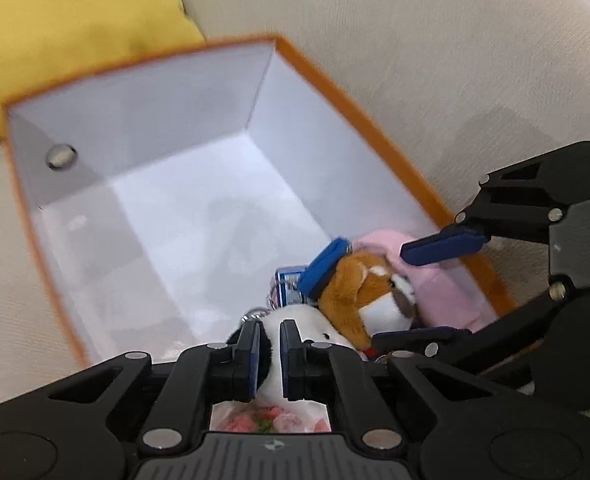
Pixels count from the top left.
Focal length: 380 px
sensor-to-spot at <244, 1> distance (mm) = 287
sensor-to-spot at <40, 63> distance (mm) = 267
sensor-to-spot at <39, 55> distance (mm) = 262
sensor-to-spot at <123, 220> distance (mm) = 264
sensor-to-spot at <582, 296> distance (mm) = 104
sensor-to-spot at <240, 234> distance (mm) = 286
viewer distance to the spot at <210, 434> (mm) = 61
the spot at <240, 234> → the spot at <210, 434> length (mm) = 229
